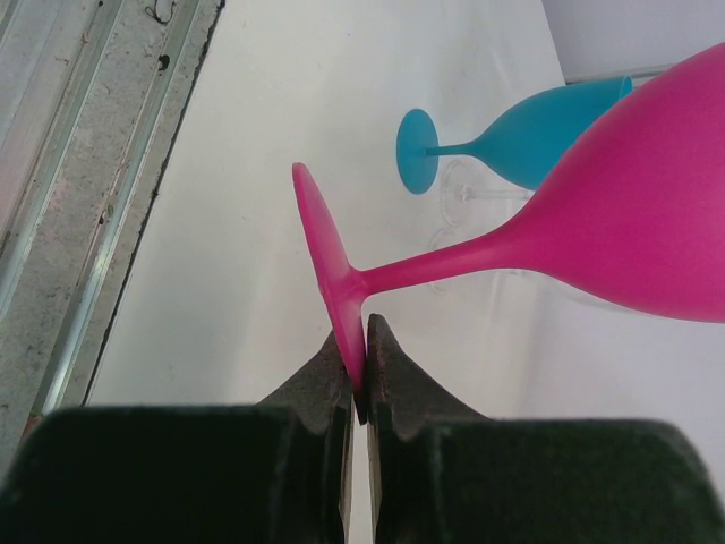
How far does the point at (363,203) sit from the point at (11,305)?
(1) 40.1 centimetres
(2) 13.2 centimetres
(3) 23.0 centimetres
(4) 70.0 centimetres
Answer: (3)
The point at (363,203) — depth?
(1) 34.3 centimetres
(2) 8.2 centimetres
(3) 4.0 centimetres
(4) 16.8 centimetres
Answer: (1)
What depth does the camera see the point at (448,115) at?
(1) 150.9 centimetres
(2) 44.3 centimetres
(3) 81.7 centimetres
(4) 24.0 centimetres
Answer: (2)
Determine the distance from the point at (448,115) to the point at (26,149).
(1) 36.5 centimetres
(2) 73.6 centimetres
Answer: (1)
